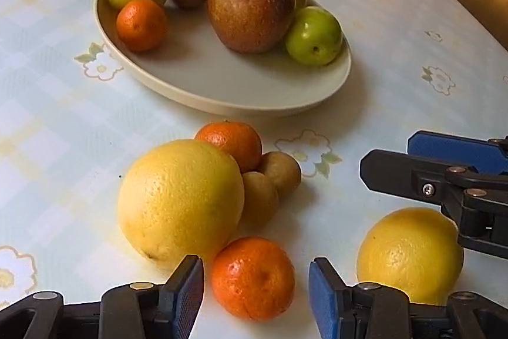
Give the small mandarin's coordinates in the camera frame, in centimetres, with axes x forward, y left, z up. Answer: [27.0, 7.3, 9.0]
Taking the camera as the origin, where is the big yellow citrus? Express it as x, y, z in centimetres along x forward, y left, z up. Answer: [17.4, 3.0, -1.7]
